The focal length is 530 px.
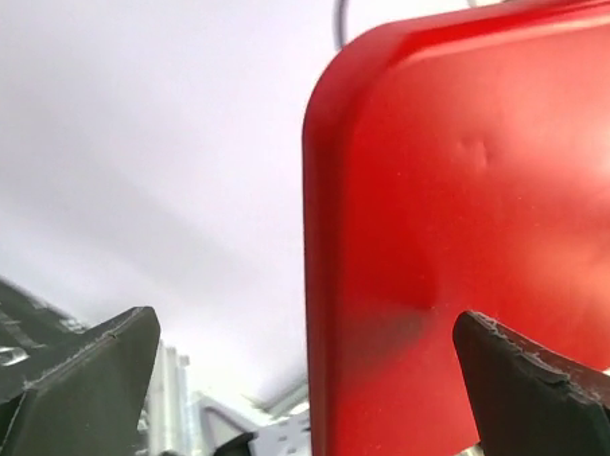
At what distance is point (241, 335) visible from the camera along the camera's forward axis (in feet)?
2.95

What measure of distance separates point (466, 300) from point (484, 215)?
30 millimetres

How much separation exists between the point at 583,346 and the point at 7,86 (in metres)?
0.63

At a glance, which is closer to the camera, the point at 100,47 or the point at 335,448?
the point at 335,448

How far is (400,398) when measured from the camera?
0.17m

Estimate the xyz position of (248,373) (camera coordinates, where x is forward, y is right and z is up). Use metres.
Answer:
(0.951, -0.104, -0.267)

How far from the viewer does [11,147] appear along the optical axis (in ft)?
2.08

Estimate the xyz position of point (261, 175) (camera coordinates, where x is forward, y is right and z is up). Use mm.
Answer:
(747, -61, 73)

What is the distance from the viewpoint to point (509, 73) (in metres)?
0.12

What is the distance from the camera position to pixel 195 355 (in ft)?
2.93

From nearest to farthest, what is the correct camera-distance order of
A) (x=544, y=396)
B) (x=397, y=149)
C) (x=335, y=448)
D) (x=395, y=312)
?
(x=544, y=396)
(x=397, y=149)
(x=395, y=312)
(x=335, y=448)

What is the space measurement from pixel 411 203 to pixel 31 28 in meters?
0.59

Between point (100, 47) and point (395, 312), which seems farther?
point (100, 47)

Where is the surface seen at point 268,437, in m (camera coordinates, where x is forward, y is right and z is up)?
(0.565, -0.040, -0.231)

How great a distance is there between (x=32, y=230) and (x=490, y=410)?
70.0cm

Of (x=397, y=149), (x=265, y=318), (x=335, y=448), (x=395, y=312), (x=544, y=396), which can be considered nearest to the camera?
(x=544, y=396)

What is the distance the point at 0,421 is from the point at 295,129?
0.67 meters

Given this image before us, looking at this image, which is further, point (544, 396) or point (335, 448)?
point (335, 448)

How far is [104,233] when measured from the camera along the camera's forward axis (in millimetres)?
725

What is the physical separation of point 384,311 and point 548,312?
0.262 feet

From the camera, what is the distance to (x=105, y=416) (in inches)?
4.39

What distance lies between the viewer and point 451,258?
14.2 centimetres

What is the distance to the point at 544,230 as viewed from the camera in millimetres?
156
